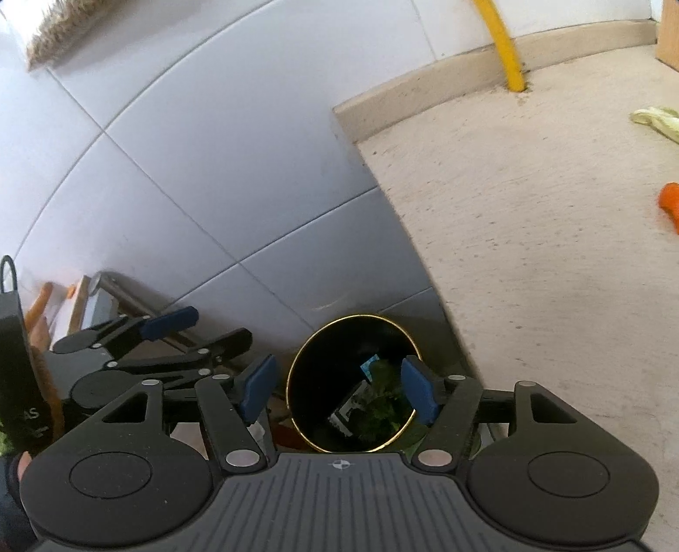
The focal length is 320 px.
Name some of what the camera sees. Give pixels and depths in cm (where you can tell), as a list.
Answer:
- metal rail (124, 293): 37.8 cm
- pale green stalk (664, 121)

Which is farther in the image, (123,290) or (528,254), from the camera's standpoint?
(123,290)

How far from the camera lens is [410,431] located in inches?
15.09

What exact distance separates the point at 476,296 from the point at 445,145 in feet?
0.493

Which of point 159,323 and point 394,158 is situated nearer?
point 159,323

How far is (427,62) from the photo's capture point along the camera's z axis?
27.4cm

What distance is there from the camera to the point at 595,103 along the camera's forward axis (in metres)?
0.206

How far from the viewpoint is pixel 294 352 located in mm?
594

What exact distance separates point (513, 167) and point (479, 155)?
3.1cm

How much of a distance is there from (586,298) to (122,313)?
1.622 feet

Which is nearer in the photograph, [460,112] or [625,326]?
[625,326]

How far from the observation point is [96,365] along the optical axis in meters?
0.158

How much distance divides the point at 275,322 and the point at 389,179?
337 mm

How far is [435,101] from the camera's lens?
11.55 inches

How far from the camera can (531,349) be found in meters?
0.139

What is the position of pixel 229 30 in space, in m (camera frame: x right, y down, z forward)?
(-0.098, -0.218, 0.216)

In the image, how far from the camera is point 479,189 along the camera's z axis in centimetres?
21.1

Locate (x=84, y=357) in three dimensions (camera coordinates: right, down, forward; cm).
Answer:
(-17.4, 5.3, 16.6)
